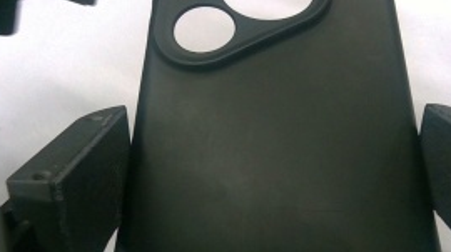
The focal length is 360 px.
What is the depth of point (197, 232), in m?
0.07
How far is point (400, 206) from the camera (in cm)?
7.7
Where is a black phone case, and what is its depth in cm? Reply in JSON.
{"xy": [279, 239], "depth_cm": 7.3}
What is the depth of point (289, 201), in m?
0.08
